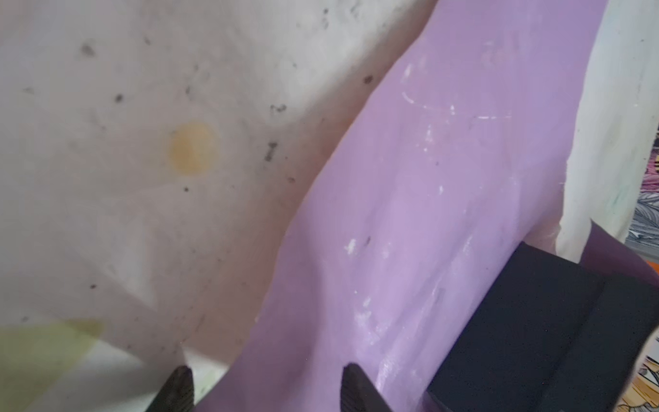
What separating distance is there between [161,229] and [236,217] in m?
0.02

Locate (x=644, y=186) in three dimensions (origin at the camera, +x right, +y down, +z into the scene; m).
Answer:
(0.555, -0.033, 0.705)

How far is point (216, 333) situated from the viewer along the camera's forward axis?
9.6 centimetres

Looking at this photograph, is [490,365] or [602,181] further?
[602,181]

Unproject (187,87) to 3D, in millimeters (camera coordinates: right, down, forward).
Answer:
(-31, -24, 66)

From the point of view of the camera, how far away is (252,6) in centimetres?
7.1

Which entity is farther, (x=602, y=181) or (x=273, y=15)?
(x=602, y=181)

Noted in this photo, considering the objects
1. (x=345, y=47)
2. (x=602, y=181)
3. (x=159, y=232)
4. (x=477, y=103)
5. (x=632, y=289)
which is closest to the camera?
(x=159, y=232)

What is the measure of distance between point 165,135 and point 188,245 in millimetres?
28

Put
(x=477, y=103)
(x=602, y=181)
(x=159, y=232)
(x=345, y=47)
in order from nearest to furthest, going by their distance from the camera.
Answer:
(x=159, y=232) < (x=345, y=47) < (x=477, y=103) < (x=602, y=181)

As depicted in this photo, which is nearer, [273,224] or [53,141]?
[53,141]

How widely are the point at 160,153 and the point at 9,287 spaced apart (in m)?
0.04

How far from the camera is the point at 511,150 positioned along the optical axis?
19.1 cm

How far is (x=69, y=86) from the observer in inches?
2.02

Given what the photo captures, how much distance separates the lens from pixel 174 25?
0.06 meters

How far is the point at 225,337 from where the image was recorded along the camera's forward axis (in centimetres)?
9.9

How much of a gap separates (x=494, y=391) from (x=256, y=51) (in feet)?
0.78

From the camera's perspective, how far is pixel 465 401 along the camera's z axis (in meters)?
0.23

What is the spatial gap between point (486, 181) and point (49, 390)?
0.19 m

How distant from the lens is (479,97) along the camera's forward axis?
0.457 feet

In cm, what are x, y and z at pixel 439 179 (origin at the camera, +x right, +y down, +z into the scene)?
(4.2, -1.0, 14.0)

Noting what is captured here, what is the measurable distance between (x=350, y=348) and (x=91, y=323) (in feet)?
0.35

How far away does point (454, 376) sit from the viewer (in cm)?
23.8
